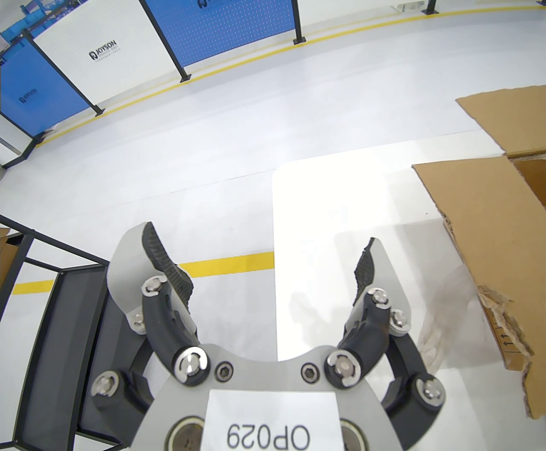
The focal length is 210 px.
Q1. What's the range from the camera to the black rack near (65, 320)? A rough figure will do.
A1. 3 ft

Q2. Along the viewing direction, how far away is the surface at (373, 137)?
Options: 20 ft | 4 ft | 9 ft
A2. 4 ft

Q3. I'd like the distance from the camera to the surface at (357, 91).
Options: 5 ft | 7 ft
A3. 5 ft

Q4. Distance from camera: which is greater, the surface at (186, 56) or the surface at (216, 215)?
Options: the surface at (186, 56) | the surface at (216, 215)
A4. the surface at (186, 56)

